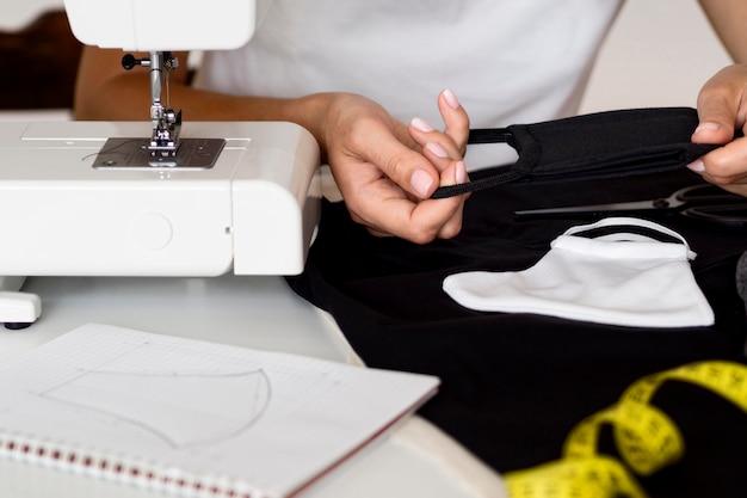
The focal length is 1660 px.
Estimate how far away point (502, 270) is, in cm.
108.3
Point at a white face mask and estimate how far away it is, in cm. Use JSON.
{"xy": [598, 280], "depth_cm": 105.1}
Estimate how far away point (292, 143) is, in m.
1.131
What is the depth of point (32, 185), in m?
1.041
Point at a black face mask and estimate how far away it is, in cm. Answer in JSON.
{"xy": [592, 146], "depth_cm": 105.9}
